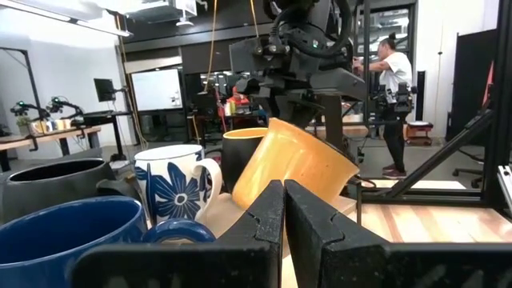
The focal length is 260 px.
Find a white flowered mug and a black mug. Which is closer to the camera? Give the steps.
White flowered mug: pixel (173, 166), depth ≈ 26.8 cm
Black mug: pixel (58, 183), depth ≈ 20.5 cm
Comparison: 20.5 < 26.8
Closer to the camera: black mug
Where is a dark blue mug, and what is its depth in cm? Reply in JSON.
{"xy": [46, 238], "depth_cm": 18.5}
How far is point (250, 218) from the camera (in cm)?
7.1
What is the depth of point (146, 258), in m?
0.035
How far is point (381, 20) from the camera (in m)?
4.503
